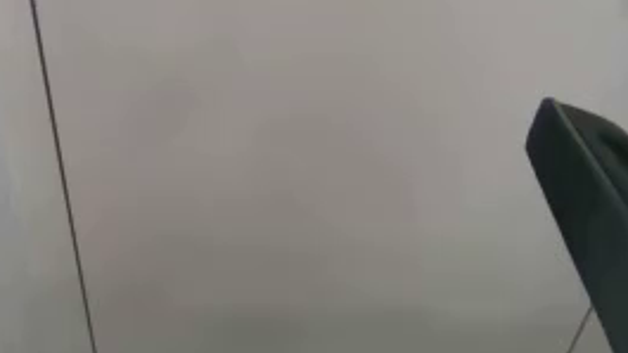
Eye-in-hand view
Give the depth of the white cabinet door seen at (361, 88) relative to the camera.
~20.1 inches

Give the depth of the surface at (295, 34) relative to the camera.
~18.7 inches

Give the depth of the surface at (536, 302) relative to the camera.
~27.4 inches

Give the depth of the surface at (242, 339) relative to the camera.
~26.8 inches

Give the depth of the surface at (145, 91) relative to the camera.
~19.1 inches

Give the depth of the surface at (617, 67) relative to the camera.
~21.1 inches

